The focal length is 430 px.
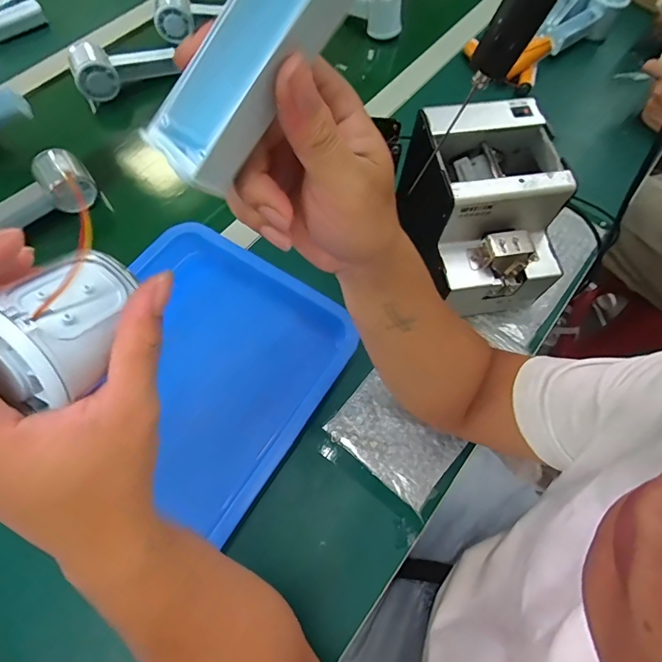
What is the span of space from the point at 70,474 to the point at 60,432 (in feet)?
0.056

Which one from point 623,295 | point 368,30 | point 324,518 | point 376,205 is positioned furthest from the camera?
point 623,295

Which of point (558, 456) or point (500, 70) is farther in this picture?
point (500, 70)

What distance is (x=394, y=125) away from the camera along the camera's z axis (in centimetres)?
47.0

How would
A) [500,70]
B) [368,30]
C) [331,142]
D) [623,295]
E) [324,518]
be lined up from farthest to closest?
[623,295], [368,30], [324,518], [500,70], [331,142]

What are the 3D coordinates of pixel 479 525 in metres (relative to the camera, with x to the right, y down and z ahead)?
(0.190, 0.249, 0.550)

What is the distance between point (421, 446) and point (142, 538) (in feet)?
1.001

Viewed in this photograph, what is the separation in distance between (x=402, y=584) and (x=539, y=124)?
1.775 ft

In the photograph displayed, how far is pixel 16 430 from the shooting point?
155 mm

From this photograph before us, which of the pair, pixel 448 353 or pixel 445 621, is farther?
pixel 445 621

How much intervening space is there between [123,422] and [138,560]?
0.068 metres

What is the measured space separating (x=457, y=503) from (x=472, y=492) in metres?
0.025

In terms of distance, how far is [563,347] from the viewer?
1.128m

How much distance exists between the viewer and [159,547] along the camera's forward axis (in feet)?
0.660

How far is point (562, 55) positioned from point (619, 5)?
10.7cm

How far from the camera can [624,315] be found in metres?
1.005

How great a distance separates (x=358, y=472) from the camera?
1.423 feet

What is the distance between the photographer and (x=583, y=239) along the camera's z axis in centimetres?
54.6

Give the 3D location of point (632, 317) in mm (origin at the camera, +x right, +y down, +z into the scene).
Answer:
(679, -30, 967)

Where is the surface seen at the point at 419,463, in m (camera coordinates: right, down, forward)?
(0.090, 0.134, 0.435)

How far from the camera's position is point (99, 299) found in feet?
0.597

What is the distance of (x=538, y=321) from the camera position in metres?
0.500

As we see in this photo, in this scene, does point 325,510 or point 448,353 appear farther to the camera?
point 325,510
